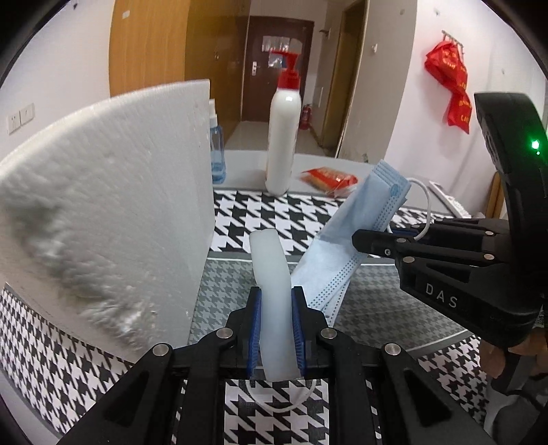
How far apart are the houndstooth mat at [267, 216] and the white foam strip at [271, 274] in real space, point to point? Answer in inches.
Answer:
Roughly 5.8 in.
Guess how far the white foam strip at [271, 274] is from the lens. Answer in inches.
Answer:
About 5.0 in.
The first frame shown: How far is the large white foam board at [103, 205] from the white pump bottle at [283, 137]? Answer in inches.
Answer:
Around 8.9 in, point to point.
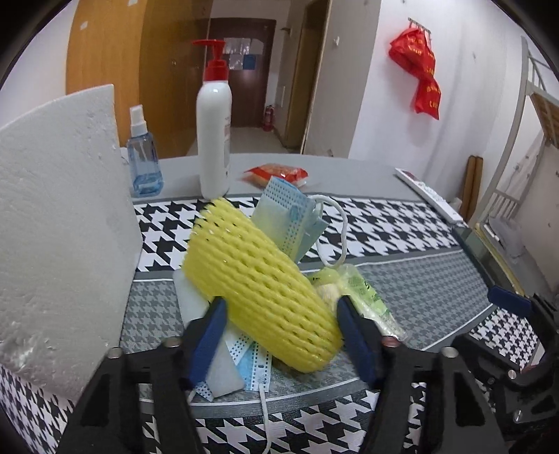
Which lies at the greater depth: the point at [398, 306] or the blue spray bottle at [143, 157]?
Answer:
The blue spray bottle at [143, 157], it's more distant.
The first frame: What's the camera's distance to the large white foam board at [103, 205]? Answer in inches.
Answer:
Looks like 2.0 in.
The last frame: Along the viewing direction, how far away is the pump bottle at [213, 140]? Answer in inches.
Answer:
The depth is 8.1 in.
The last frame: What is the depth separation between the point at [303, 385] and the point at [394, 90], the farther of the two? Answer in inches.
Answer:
Depth difference is 31.5 in.
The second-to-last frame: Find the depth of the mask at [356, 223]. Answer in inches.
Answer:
Looks like 6.4 in.
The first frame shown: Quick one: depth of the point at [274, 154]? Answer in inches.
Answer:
Around 10.0 in.
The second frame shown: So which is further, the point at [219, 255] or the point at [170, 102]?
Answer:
The point at [170, 102], by depth.
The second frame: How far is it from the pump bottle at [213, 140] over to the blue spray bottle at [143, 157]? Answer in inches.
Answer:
Somewhere around 4.3 in.
